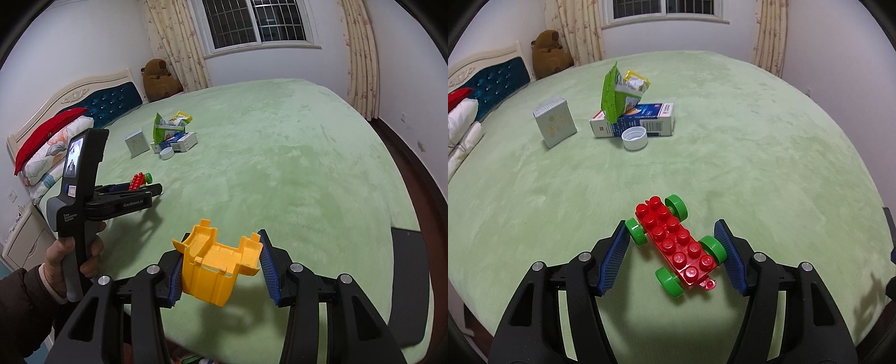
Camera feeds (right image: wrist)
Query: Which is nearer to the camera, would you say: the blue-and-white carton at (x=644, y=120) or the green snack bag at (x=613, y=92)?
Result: The green snack bag
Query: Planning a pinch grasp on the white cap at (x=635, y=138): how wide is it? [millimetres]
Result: ~31 millimetres
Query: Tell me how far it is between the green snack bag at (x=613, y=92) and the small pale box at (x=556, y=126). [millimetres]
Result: ~123 millimetres
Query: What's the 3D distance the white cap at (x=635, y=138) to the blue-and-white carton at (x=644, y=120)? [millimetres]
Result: ~26 millimetres
